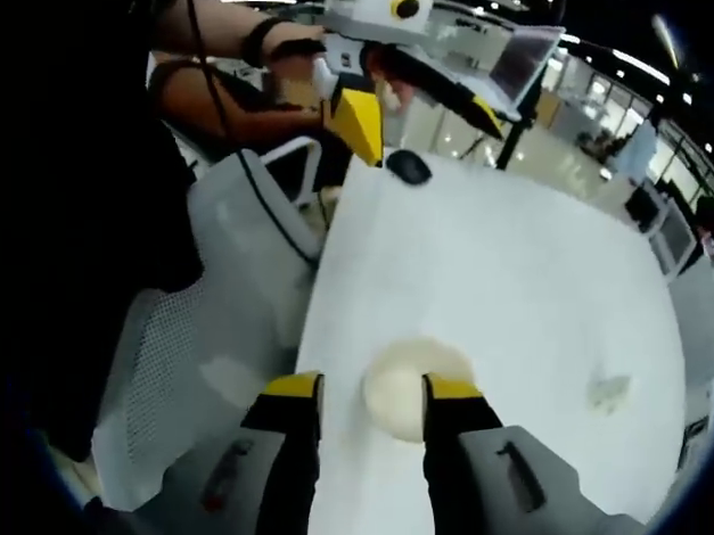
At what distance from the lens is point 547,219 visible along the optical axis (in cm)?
38.5

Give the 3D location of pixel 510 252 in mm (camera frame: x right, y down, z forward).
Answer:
(244, -25, 330)

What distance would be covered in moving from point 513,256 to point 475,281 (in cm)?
9.7

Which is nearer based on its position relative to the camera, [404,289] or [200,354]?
[200,354]

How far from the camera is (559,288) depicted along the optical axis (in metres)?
0.293

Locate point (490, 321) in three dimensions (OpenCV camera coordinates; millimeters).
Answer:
(167, 68, 267)

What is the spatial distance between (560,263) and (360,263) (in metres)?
0.362

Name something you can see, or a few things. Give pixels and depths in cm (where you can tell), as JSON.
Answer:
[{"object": "black mouse", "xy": [407, 167], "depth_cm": 40.4}, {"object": "grey mesh chair", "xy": [239, 231]}, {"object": "open laptop", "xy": [516, 59]}]

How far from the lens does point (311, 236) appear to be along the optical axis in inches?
12.41

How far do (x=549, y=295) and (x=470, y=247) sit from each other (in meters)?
0.155

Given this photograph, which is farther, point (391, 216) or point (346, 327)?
point (391, 216)

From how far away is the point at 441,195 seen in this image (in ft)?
1.294

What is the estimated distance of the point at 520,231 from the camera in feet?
1.171

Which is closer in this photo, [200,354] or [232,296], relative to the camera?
[200,354]

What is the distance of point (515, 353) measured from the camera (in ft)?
0.793

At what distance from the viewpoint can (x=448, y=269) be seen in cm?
30.9

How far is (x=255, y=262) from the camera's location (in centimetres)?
23.1

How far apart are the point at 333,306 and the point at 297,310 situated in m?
0.048
